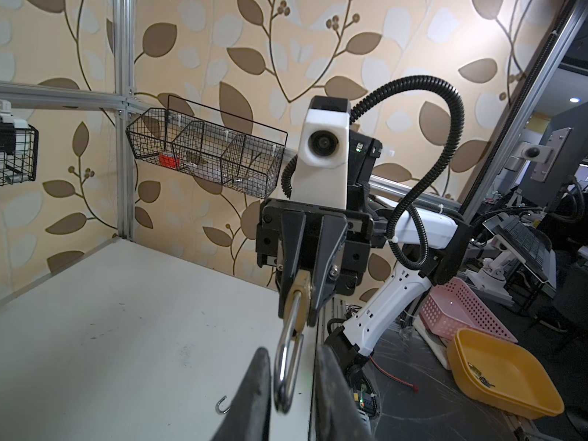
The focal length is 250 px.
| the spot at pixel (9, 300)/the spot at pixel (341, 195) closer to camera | the spot at pixel (341, 195) |
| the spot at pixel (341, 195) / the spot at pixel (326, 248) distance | 5.6cm |
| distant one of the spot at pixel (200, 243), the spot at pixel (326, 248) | the spot at pixel (200, 243) |
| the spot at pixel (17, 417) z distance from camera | 39.3cm |
